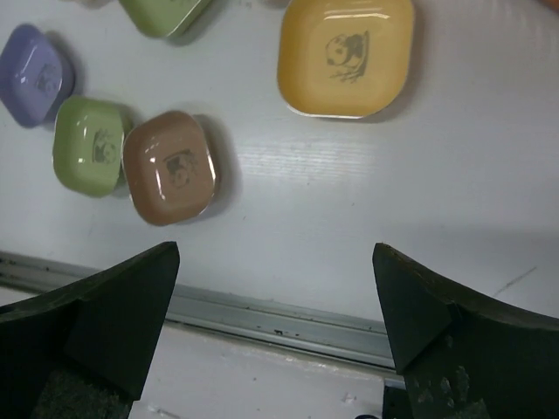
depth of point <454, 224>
That's 0.364 metres.
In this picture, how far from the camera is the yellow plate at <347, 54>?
It's roughly 0.389 metres from the lens.
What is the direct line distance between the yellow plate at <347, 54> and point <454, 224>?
About 0.224 metres, straight-line.
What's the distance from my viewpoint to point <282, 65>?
Depth: 0.393 metres.
